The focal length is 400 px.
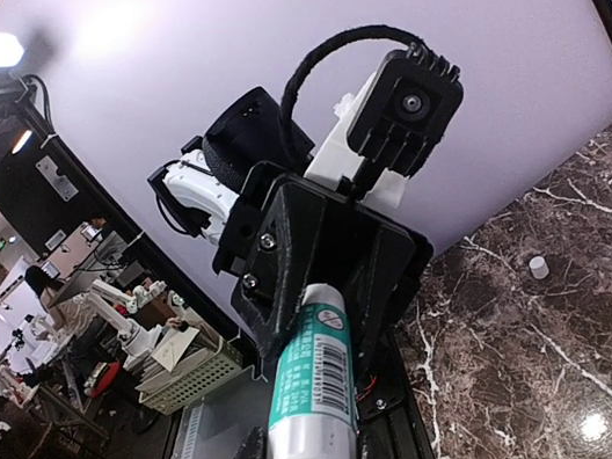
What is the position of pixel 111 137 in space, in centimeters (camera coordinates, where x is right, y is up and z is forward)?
(-34.5, 16.5, 63.8)

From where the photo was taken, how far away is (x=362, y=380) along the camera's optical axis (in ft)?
1.815

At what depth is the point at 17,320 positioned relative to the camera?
2.957m

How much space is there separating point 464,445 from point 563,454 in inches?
4.64

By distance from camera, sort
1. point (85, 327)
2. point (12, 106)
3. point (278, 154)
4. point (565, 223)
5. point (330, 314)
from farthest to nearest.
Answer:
point (85, 327), point (12, 106), point (565, 223), point (278, 154), point (330, 314)

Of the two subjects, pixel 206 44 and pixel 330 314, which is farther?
pixel 206 44

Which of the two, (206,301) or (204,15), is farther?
(206,301)

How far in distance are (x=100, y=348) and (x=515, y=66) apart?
3.493 meters

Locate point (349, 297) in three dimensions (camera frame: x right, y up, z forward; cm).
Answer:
(1.7, -2.6, 15.0)

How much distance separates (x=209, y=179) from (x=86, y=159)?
38.3 cm

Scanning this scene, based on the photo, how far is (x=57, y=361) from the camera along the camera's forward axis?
115.61 inches

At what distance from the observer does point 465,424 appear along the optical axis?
39.7 cm

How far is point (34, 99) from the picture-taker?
23.43 inches

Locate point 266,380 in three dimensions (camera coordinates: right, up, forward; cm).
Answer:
(-7.7, -28.8, 71.8)

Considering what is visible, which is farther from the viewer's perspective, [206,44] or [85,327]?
[85,327]

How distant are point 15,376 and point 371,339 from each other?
3.525m

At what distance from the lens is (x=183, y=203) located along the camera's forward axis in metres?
0.494

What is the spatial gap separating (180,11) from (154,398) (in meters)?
0.809

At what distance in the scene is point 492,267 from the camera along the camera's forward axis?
0.574 metres

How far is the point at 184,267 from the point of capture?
747mm

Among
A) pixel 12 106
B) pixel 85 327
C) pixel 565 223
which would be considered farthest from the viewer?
pixel 85 327

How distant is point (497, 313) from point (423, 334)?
0.390 ft

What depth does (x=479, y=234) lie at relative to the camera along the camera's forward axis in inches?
25.74
